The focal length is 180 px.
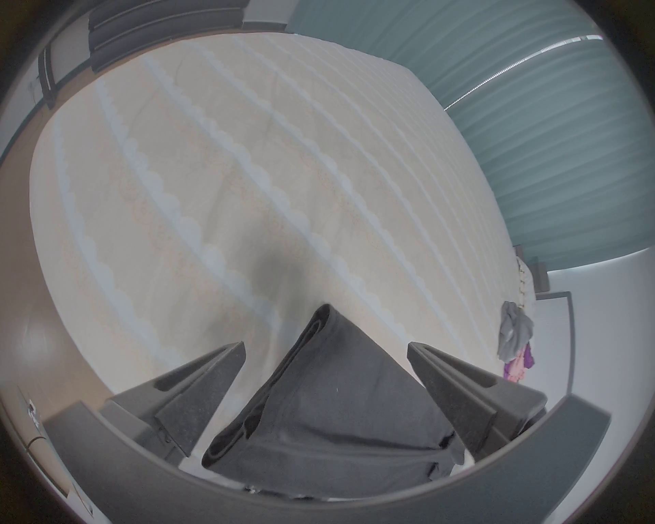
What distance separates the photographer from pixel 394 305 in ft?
0.671

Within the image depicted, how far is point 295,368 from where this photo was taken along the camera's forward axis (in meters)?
0.134

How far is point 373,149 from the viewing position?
0.779 feet

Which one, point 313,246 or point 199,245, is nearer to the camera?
point 199,245

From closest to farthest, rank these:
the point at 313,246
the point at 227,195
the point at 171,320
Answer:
the point at 171,320
the point at 227,195
the point at 313,246

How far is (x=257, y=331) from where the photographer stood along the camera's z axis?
0.131 metres

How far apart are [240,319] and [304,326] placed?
0.055m

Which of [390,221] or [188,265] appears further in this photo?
[390,221]

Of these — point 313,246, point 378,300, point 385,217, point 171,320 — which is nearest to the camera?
point 171,320

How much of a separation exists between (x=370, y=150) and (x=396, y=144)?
0.090 meters

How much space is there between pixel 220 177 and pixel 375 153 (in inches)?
8.61

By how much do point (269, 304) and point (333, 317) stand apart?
5.8 cm

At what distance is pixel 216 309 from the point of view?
0.118 metres

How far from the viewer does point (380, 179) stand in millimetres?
230

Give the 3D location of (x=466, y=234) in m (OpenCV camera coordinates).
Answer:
(0.342, -0.067, 0.362)

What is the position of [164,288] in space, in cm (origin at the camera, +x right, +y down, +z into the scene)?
(-11.9, 1.9, 10.1)

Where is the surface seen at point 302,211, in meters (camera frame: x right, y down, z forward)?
(-0.024, -0.049, 0.166)

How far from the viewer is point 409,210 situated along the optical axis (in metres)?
0.251

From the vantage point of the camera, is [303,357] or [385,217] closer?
[303,357]

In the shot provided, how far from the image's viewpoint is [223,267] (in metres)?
0.126

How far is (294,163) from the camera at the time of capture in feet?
0.552

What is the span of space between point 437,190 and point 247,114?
0.360m

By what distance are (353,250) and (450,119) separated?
113.6 centimetres
